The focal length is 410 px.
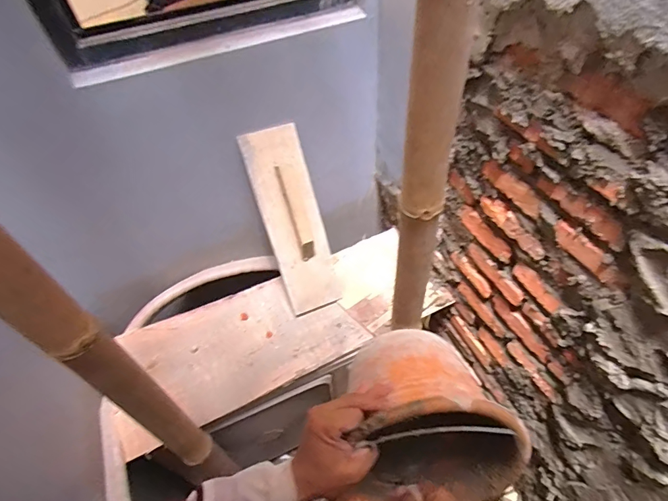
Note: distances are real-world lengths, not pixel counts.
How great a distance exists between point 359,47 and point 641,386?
3.015 ft

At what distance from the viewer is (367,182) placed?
128.1 centimetres

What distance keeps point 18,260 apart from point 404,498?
522 mm

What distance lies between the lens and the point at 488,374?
112.2cm

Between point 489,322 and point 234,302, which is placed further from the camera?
point 234,302

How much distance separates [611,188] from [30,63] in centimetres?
91.7

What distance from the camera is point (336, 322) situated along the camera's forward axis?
1.127 m

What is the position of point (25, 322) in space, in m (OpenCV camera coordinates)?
(-0.385, 0.092, 0.525)

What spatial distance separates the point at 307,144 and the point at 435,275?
0.525 m

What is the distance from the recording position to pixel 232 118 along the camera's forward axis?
1103 mm

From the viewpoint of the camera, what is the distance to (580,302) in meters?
0.715

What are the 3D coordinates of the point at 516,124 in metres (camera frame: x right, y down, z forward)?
(0.314, -0.214, 0.710)

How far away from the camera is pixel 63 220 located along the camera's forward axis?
1.097 m

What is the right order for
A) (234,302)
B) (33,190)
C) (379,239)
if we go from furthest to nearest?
(379,239)
(234,302)
(33,190)

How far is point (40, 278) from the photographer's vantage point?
0.495 m

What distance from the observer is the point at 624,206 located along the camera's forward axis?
57.0 centimetres

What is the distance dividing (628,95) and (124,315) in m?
1.272

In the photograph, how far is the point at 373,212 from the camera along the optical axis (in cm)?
133.7

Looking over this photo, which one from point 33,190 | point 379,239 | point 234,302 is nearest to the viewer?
point 33,190

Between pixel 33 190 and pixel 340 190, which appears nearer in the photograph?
pixel 33 190

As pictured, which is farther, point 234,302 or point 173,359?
point 234,302

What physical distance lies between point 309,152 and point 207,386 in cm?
69.4

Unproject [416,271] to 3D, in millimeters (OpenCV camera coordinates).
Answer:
(155, 42, 766)
